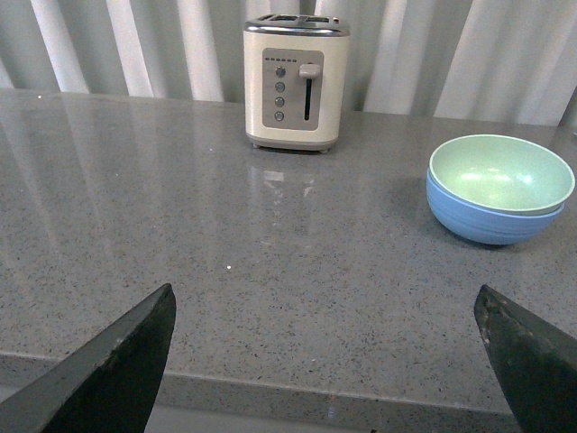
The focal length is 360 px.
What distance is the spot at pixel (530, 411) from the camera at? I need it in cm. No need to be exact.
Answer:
Close to 8 cm.
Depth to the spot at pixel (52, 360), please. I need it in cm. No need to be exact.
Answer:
Approximately 25 cm.
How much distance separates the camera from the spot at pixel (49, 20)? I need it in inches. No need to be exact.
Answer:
Approximately 30 in.
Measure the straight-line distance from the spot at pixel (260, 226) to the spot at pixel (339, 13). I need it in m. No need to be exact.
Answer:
Just about 0.52 m.
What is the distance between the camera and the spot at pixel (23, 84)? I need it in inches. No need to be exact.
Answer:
Approximately 34 in.
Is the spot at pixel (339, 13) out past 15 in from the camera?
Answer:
Yes.
